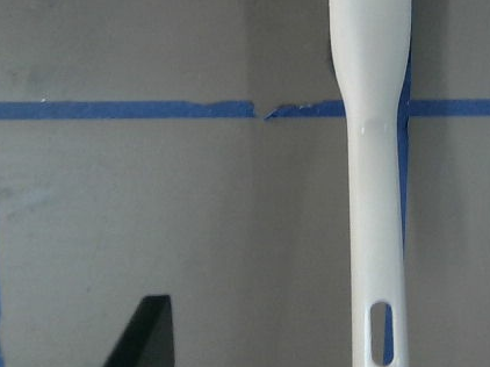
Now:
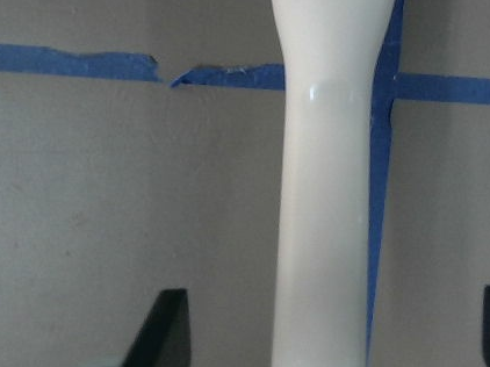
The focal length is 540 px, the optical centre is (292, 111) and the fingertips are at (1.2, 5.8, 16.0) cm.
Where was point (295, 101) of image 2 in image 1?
[352, 135]
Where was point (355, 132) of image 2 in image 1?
[388, 151]
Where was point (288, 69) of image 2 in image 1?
[347, 113]
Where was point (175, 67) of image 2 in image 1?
[267, 107]
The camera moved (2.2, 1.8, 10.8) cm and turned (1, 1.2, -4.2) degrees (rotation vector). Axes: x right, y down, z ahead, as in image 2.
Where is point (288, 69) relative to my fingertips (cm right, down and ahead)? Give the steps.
Match in image 1: (347, 113)
Lens distortion: small
Corrected for the turn = (347, 113) rotated by (-1, -1.2, 4.2) degrees = (335, 126)
Disparity in y = 126 - 69 = 57 px
Pixels from centre = 126 - 111 = 15 px
Depth = (focal length * move down - pixels from centre * move ahead) / disparity = (540 * 1.8 - 15 * 10.8) / 57 = (972 - 162) / 57 = 810 / 57 = 14.2 cm
Right of the camera = (x - centre x) * depth / focal length = (288 - 292) * 14.2 / 540 = -0.1 cm
Down from the camera = (y - centre y) * depth / focal length = (69 - 111) * 14.2 / 540 = -1.1 cm
From the fingertips = (right, down, depth) - fingertips = (-0.1, -1.1, 14.2) - (1.2, 5.8, 16.0) = (-1.3, -6.9, -1.8) cm
Between the fingers? no
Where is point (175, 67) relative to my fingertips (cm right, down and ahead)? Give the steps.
Match in image 1: (267, 107)
Lens distortion: small
Corrected for the turn = (267, 107) rotated by (-1, -1.2, 4.2) degrees = (256, 114)
Disparity in x = 256 - 175 = 81 px
Pixels from centre = 256 - 292 = -36 px
Depth = (focal length * move right - pixels from centre * move ahead) / disparity = (540 * 2.2 - (-36) * 10.8) / 81 = (1188 - (-388.8)) / 81 = 1576.8 / 81 = 19.5 cm
Right of the camera = (x - centre x) * depth / focal length = (175 - 292) * 19.5 / 540 = -4.2 cm
Down from the camera = (y - centre y) * depth / focal length = (67 - 111) * 19.5 / 540 = -1.6 cm
From the fingertips = (right, down, depth) - fingertips = (-4.2, -1.6, 19.5) - (1.2, 5.8, 16.0) = (-5.4, -7.4, 3.5) cm
Between the fingers? no
